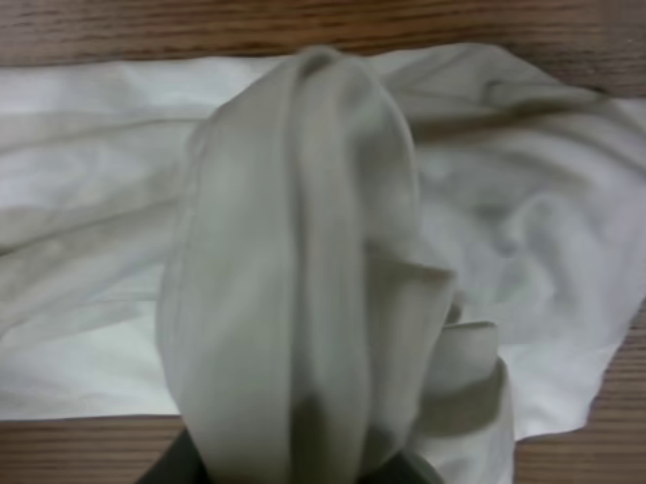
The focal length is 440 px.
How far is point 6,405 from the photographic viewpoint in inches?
8.32

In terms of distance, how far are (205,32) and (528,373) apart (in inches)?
7.80

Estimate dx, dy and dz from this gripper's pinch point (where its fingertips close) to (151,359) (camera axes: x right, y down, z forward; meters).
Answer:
(-0.072, 0.020, 0.102)

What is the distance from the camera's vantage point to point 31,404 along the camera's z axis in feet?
0.693

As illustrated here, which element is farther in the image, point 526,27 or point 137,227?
point 137,227

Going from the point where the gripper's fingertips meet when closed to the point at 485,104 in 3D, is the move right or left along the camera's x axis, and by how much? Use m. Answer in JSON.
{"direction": "right", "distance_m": 0.064}

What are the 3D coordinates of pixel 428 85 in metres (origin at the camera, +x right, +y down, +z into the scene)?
(0.036, -0.054, 0.152)

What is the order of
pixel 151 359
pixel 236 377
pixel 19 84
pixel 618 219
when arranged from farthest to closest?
pixel 151 359, pixel 618 219, pixel 19 84, pixel 236 377

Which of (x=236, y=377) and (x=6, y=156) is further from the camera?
(x=6, y=156)

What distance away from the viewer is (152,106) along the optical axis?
15.2 centimetres

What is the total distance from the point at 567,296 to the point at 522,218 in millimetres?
44

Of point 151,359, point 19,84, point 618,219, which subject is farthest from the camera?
point 151,359

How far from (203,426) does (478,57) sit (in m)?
0.141

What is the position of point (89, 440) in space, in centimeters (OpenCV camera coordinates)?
(-12.8, 10.9, 22.9)

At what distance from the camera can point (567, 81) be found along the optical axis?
0.508 feet

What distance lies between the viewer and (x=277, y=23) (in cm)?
14.2

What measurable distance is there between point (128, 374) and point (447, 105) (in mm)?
182

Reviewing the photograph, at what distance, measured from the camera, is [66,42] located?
14.1 centimetres

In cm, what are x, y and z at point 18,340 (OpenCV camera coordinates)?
(-14.3, 4.6, 19.2)

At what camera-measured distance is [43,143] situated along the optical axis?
154mm

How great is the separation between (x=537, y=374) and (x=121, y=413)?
8.01 inches

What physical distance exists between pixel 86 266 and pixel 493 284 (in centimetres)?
16.9

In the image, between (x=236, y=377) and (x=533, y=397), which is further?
(x=533, y=397)

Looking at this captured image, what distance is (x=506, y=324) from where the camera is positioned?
0.196m

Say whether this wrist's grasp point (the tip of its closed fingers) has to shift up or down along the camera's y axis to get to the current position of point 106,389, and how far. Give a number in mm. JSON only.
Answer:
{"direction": "down", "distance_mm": 38}

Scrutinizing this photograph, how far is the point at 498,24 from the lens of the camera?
0.479ft

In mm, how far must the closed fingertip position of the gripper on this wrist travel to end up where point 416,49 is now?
119
